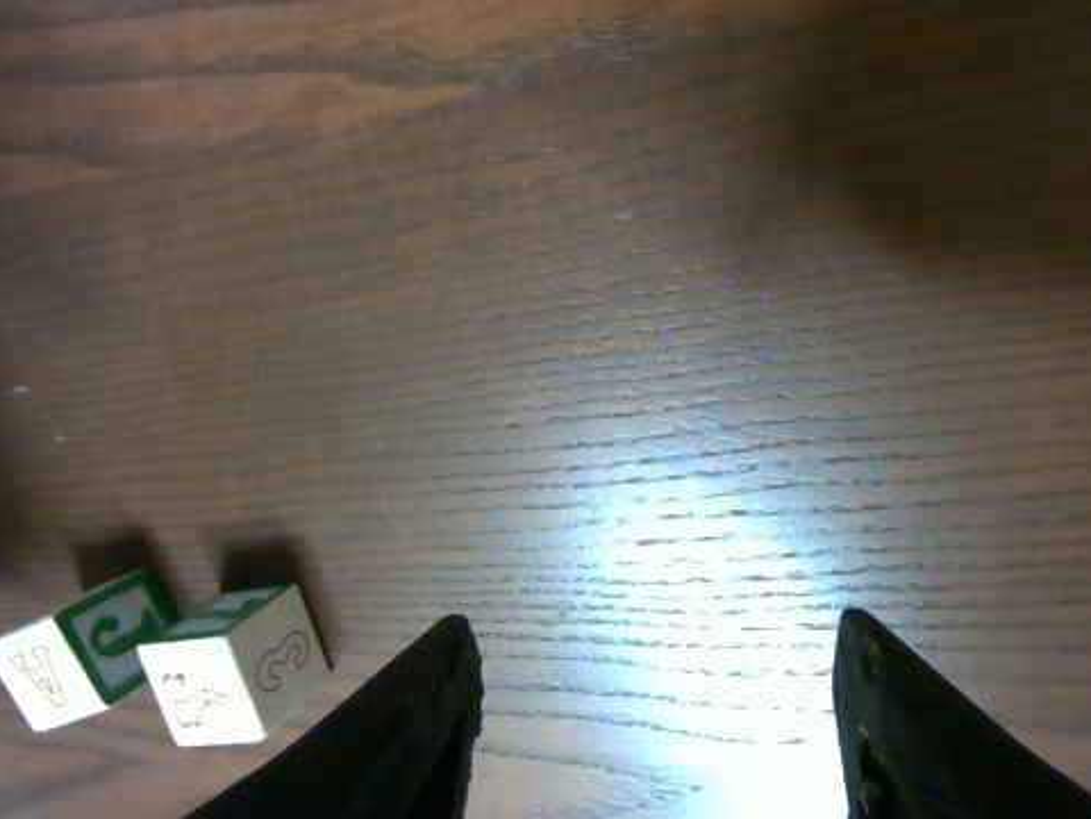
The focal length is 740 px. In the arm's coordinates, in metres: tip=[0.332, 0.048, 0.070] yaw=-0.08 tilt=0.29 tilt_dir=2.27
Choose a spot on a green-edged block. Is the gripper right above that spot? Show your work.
Green-edged block: pixel (117, 617)
Going straight down, the gripper lands at: (718, 479)
Offset right in the image ≈ -0.168 m
Offset up in the image ≈ -0.049 m
Image right, in the arm's axes = (cos(yaw), sin(yaw)) = (cos(-0.08), sin(-0.08)) = (0.997, -0.080)
Image up, in the arm's axes = (-sin(yaw), cos(yaw)) = (0.080, 0.997)
Move = offset right × image right + offset up × image up = -0.168 × (0.997, -0.080) + (-0.049) × (0.080, 0.997) = (-0.171, -0.035) m
New position = tip + move = (0.332, 0.048) + (-0.171, -0.035) = (0.161, 0.013) m
Length of the move = √((-0.171)² + (-0.035)²) = 0.175 m
Lined up (within 0.02 m)? 0.175 ≥ 0.02, so no
